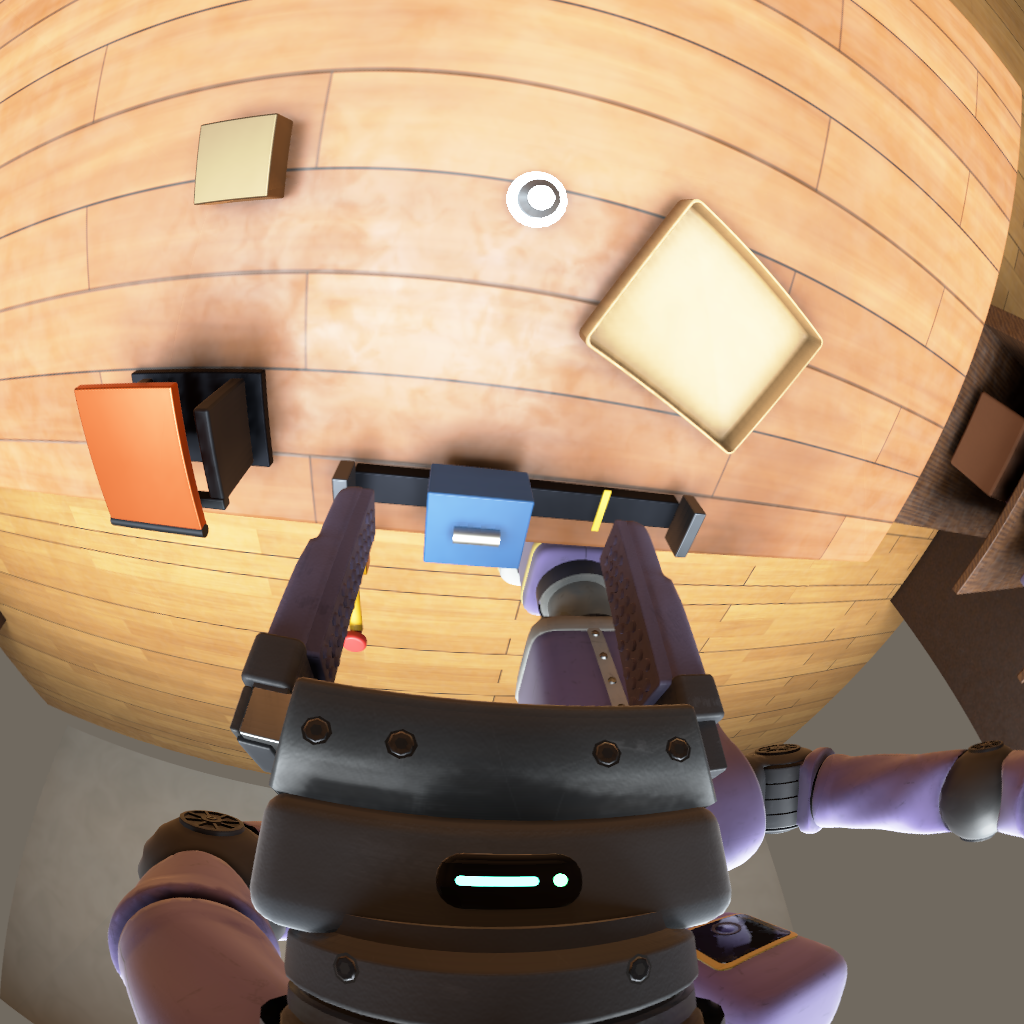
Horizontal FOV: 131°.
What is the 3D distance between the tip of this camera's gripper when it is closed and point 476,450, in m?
0.306

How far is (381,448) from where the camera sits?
0.417 meters

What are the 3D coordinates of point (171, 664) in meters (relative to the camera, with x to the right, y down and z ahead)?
(-1.880, 0.842, 1.882)

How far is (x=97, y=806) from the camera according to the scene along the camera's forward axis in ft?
7.023

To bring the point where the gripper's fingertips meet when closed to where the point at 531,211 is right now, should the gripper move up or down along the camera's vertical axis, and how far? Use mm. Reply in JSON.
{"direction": "up", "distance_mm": 231}

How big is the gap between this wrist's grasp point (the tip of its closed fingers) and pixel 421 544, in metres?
1.422

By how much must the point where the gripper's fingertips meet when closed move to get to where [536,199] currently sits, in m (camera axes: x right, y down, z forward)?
(0.023, -0.234, 0.145)

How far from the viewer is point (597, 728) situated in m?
0.066

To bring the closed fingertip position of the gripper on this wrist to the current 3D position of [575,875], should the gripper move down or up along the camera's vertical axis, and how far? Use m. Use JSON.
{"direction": "down", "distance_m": 0.044}

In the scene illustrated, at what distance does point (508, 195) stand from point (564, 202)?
4.5cm

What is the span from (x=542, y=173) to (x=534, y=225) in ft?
0.148

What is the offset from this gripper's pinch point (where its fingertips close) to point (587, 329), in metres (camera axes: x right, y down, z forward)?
(0.068, -0.154, 0.216)

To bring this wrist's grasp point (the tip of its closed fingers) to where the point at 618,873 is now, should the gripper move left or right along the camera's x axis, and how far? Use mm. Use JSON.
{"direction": "right", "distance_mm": 20}

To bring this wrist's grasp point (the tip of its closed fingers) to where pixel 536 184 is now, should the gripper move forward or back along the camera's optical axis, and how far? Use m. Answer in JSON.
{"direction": "forward", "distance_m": 0.143}

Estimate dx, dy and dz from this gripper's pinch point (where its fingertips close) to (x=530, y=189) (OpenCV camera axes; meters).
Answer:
(0.019, -0.244, 0.144)

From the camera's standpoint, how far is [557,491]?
0.442 m

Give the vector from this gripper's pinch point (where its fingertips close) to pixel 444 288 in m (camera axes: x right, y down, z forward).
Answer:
(-0.050, -0.188, 0.205)

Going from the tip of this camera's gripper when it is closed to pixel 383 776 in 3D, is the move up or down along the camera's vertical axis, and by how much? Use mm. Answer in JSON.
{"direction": "down", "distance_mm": 33}

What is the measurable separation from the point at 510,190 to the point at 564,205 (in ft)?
0.146

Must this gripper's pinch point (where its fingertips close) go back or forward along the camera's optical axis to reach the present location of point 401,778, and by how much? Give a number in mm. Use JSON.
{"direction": "back", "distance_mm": 76}
